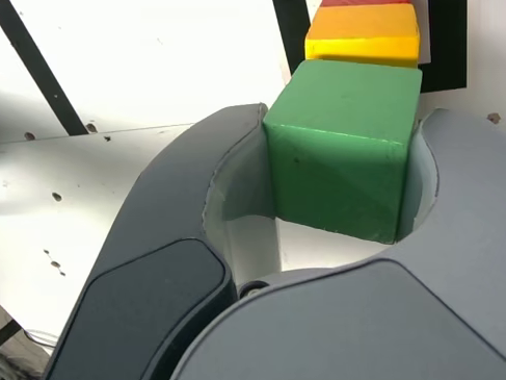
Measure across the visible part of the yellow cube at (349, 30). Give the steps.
Physical span ~ 4.0 cm
Endpoints: (310, 28), (418, 36)
Apparent span = sqrt((418 - 310)**2 + (36 - 28)**2) = 108 px
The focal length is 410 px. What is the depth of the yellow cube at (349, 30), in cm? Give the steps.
Depth = focal length * physical span / apparent span = 410 * 4.0 / 108 = 15.2 cm
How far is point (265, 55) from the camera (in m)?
0.242
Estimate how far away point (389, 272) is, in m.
0.061
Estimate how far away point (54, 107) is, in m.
0.305
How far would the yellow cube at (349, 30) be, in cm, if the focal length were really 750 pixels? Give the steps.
Depth = focal length * physical span / apparent span = 750 * 4.0 / 108 = 27.8 cm
